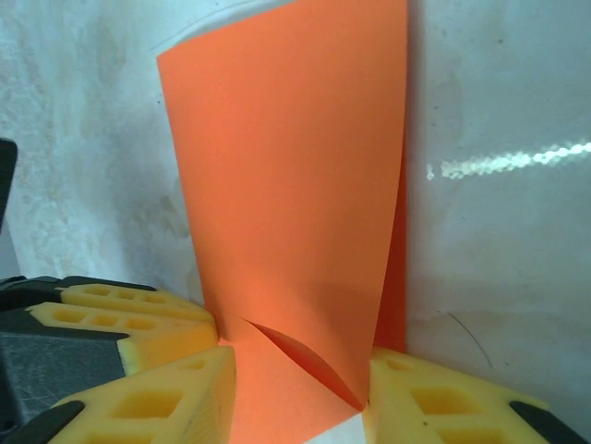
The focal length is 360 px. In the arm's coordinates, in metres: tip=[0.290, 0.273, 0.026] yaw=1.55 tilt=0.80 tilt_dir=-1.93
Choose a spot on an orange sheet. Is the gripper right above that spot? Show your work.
Orange sheet: pixel (286, 97)
Spot straight below the gripper: (336, 339)
Error right in the picture ≈ -0.015 m
Error up in the picture ≈ 0.068 m
Picture right, in the arm's axes = (cos(yaw), sin(yaw)) = (cos(1.55), sin(1.55)) = (0.021, 1.000)
Picture up, in the arm's axes = (-sin(yaw), cos(yaw)) = (-1.000, 0.021)
Move = error right × picture right + error up × picture up = -0.015 × (0.021, 1.000) + 0.068 × (-1.000, 0.021) = (-0.068, -0.014) m
Goal = tip + move = (0.290, 0.273) + (-0.068, -0.014) = (0.222, 0.259) m
Length of the move = √((-0.068)² + (-0.014)²) = 0.069 m
Lined up (within 0.02 m)? 0.069 ≥ 0.02, so no
